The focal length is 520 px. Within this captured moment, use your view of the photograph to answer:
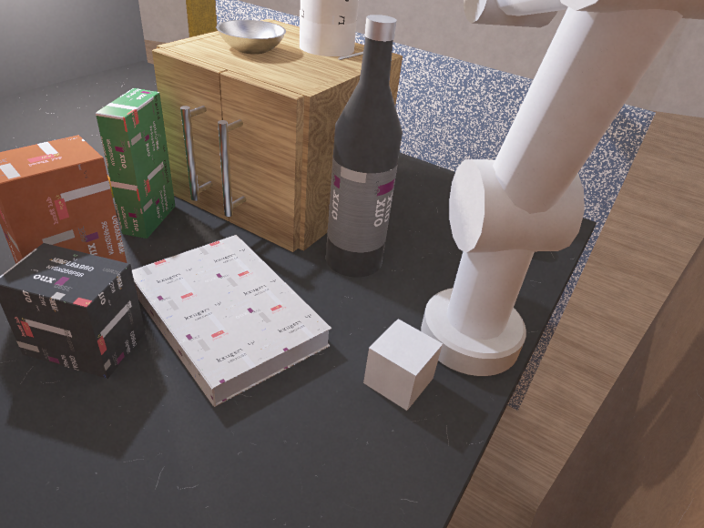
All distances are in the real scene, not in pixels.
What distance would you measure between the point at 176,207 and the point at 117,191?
0.366 ft

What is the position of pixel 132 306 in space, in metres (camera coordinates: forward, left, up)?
(0.528, 0.221, -0.043)

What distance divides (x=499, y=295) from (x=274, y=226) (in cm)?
31.4

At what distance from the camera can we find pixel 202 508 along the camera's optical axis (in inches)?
16.69

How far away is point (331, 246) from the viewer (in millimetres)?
662

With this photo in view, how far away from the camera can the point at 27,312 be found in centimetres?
48.3

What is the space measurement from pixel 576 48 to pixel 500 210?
0.14 m

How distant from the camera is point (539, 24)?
0.64 metres

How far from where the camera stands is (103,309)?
48.1cm

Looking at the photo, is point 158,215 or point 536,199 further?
point 158,215

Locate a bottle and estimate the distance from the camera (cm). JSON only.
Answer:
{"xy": [365, 160], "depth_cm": 57.1}

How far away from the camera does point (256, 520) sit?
42.0cm

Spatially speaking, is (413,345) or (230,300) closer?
(413,345)

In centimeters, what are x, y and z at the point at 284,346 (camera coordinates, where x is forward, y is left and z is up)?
(53.1, 6.8, -8.4)

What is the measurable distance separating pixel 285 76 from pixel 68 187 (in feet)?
0.89

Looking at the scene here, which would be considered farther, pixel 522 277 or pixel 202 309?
pixel 202 309

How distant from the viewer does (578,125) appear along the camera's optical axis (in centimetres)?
37.1

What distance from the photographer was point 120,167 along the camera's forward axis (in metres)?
0.63

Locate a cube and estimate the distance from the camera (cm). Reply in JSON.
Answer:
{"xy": [402, 363], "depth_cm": 49.4}

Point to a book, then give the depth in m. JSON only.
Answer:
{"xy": [229, 317], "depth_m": 0.557}

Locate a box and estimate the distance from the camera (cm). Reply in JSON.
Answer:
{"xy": [137, 160], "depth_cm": 63.7}
